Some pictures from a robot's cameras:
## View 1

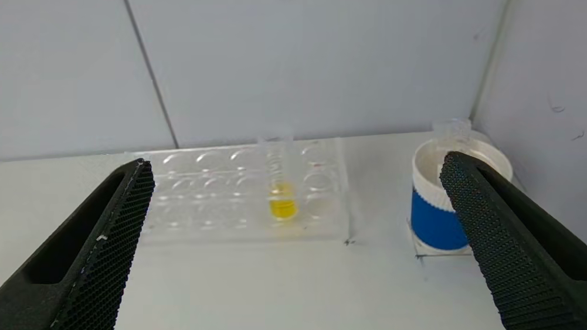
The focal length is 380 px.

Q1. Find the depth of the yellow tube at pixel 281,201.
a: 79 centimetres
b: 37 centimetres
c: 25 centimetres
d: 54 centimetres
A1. b: 37 centimetres

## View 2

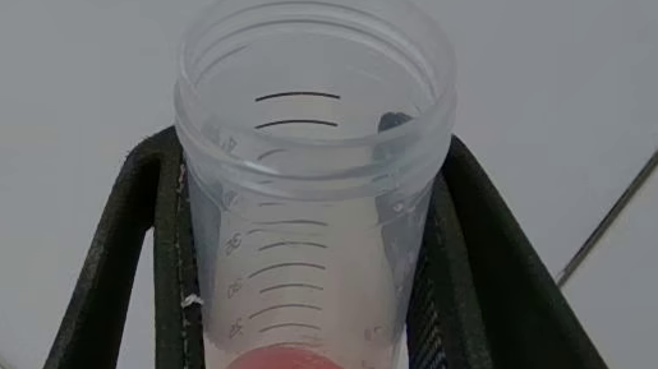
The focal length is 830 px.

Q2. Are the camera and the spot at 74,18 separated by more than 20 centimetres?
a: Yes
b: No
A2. a: Yes

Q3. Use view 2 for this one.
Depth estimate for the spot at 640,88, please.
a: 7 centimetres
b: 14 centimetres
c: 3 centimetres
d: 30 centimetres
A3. d: 30 centimetres

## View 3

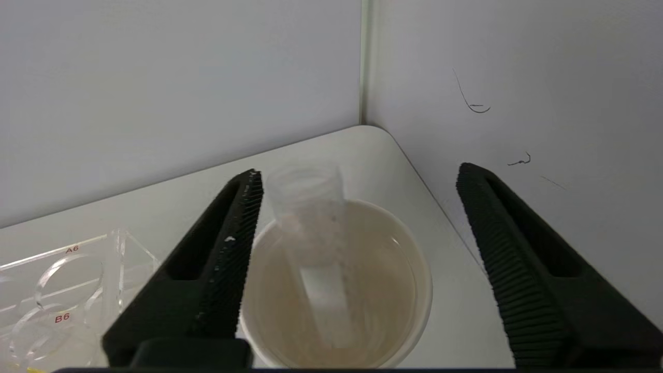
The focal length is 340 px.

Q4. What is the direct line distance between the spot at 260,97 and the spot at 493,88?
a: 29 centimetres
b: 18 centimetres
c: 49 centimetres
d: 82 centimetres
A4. b: 18 centimetres

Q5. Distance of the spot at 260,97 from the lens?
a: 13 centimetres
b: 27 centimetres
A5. b: 27 centimetres

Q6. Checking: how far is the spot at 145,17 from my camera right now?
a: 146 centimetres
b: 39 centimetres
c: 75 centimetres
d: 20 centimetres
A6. d: 20 centimetres

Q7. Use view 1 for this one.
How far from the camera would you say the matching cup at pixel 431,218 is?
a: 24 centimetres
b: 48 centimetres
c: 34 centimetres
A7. c: 34 centimetres

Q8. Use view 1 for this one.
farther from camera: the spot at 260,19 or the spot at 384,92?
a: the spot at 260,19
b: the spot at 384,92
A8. b: the spot at 384,92

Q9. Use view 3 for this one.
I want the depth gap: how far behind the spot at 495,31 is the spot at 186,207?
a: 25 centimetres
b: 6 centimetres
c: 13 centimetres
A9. c: 13 centimetres

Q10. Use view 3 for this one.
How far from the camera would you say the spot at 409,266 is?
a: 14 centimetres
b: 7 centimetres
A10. a: 14 centimetres

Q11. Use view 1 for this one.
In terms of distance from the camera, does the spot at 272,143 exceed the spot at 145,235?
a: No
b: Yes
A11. b: Yes

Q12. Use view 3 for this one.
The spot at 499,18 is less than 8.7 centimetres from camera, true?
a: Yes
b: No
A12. b: No

